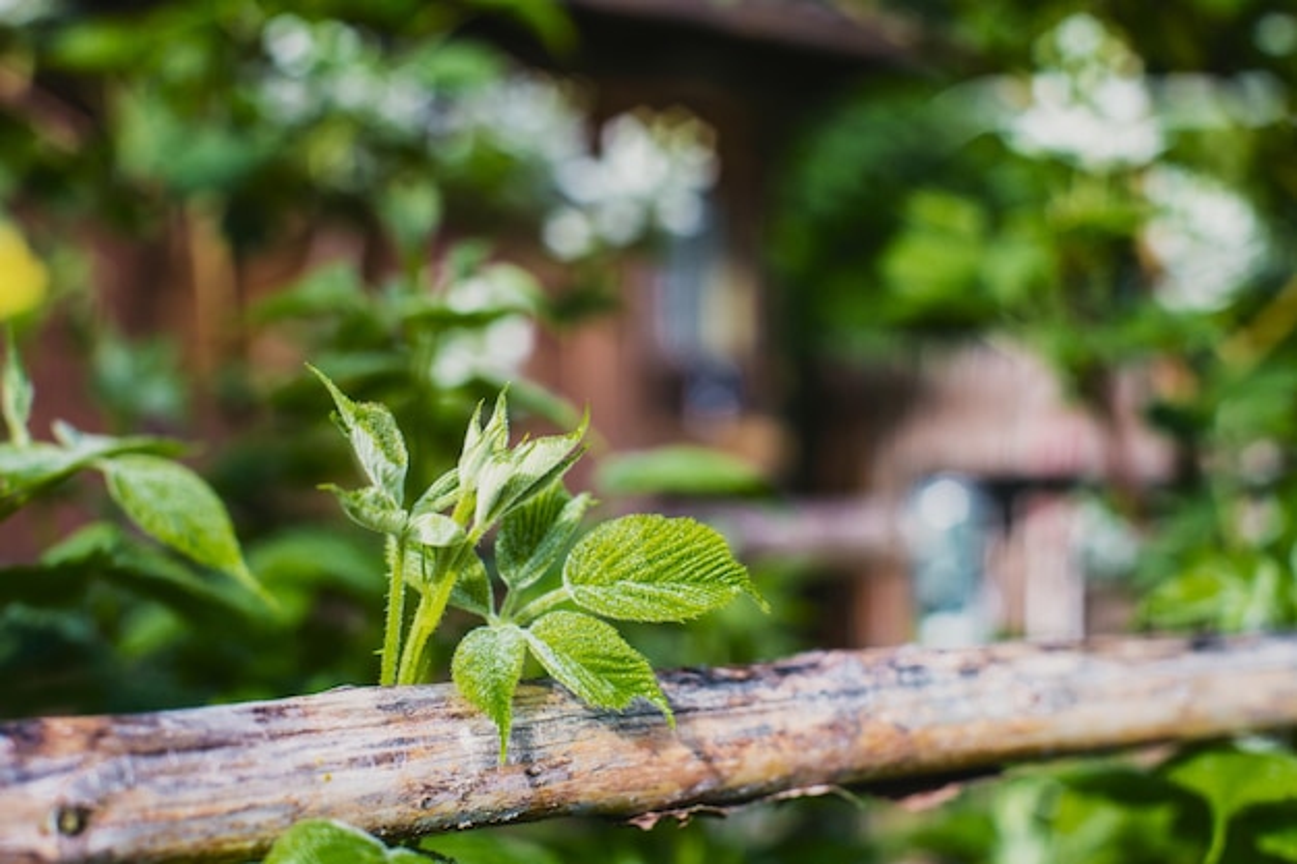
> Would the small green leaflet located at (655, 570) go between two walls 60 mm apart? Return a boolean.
true
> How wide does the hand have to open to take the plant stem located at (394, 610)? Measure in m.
0.004 m
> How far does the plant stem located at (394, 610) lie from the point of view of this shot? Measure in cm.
47.3 cm
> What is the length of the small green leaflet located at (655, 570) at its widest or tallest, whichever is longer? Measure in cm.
4.9 cm
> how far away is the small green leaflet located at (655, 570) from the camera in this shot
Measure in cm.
48.4 cm
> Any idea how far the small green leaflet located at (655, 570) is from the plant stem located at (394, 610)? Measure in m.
0.070 m
